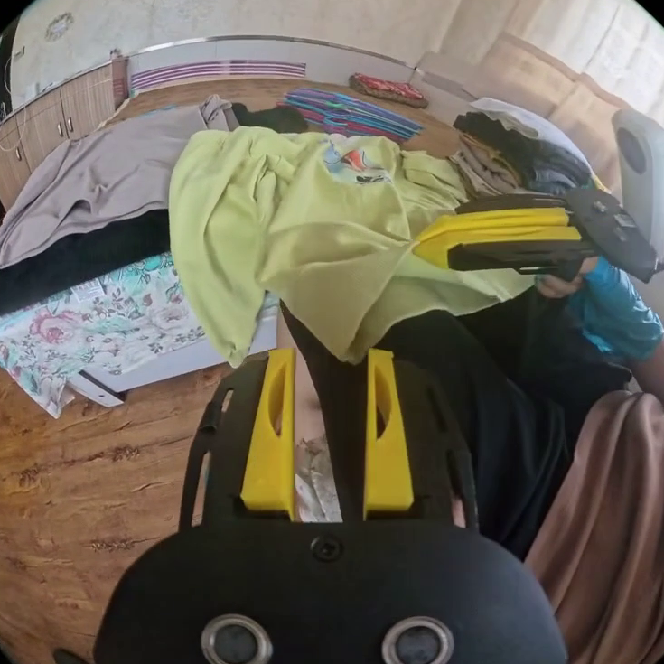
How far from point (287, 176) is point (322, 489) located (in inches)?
15.62

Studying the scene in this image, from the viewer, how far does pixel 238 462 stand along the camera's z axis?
67 millimetres

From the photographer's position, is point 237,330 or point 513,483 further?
point 237,330

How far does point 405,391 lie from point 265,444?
53 millimetres

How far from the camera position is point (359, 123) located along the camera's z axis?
630 mm

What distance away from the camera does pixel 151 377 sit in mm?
590

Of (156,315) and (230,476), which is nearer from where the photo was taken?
(230,476)

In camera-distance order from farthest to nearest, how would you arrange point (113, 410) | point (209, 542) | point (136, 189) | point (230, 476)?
point (113, 410)
point (136, 189)
point (230, 476)
point (209, 542)

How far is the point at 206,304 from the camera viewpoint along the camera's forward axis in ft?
1.157

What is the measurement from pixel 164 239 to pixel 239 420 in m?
0.318

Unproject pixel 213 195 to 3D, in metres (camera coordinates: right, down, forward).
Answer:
(-0.152, -0.177, 0.284)

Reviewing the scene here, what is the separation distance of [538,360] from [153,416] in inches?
34.94

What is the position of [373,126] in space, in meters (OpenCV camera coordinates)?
(0.125, -0.639, 0.641)

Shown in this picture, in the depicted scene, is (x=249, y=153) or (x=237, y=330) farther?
(x=237, y=330)

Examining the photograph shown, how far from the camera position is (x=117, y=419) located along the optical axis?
1.929ft

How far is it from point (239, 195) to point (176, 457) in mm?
677

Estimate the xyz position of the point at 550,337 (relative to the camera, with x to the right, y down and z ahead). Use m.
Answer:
(0.248, 0.002, 0.226)

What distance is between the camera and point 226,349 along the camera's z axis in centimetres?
45.9

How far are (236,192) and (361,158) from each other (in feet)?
0.946

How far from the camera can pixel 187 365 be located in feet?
1.985

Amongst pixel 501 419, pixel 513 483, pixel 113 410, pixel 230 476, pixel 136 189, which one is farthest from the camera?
pixel 113 410

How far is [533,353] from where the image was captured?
22.9 cm

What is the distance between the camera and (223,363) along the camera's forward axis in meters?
0.755
